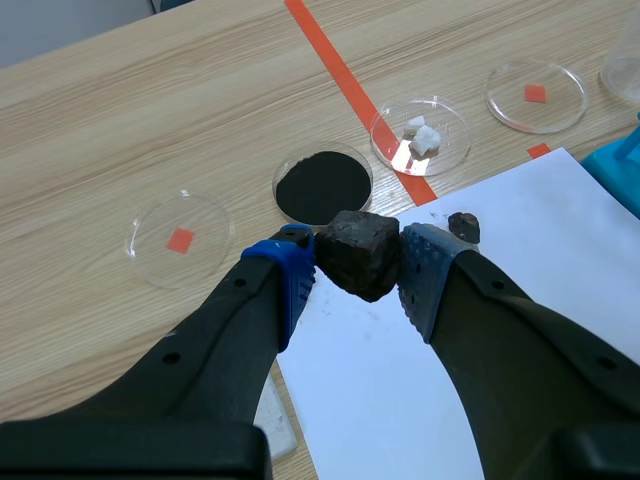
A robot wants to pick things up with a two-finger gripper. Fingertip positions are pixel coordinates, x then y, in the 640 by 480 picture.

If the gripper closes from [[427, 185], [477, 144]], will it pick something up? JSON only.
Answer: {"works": false, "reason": "misses"}

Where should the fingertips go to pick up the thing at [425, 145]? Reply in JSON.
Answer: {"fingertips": [[393, 157], [448, 123]]}

